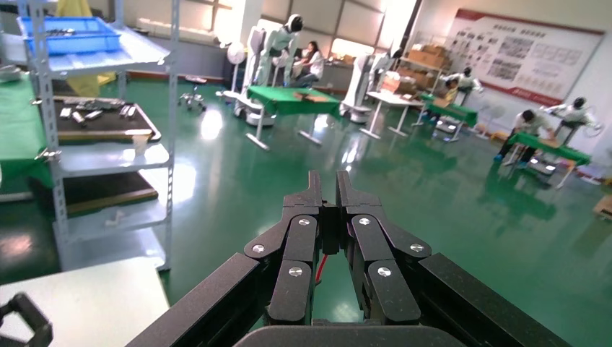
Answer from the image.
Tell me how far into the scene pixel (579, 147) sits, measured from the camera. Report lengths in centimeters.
613cm
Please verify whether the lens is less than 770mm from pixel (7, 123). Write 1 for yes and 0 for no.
0
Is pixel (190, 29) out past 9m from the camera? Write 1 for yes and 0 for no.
0
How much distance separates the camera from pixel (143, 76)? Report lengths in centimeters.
542cm
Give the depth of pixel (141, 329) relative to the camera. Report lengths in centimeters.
88cm
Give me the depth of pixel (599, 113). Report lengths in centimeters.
610cm
